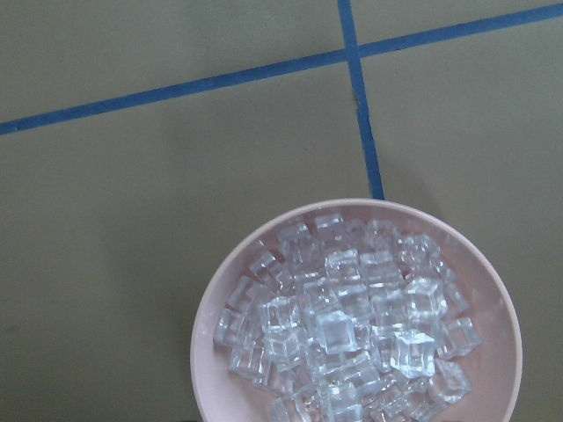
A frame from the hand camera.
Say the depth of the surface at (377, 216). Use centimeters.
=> That's 27.8 cm.
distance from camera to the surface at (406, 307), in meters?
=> 0.278 m from the camera.
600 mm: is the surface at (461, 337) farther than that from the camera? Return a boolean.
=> false
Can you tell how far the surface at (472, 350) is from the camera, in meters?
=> It's 0.286 m away.
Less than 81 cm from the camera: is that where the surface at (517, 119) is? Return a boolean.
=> true
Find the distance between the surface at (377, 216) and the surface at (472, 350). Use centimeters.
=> 11.7 cm or so.
